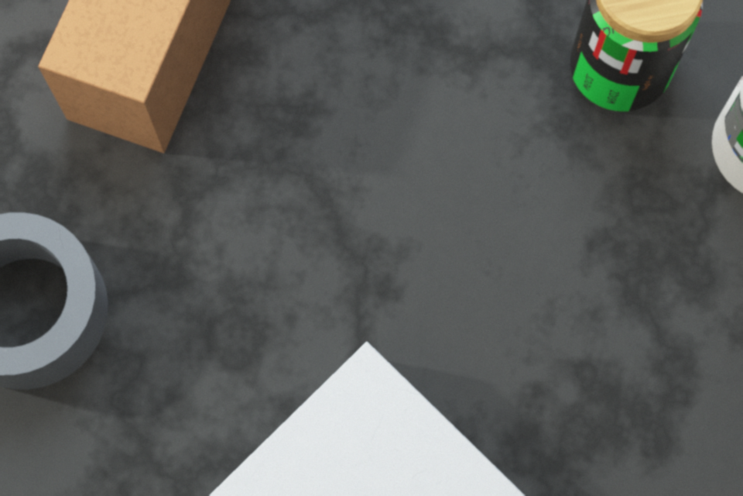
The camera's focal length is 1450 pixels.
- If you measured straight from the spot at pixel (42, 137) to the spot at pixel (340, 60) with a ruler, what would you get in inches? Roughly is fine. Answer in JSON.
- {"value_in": 9}
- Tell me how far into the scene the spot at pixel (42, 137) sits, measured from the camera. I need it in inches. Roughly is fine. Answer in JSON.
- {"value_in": 42}
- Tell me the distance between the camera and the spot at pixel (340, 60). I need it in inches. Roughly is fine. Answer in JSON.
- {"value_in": 42}
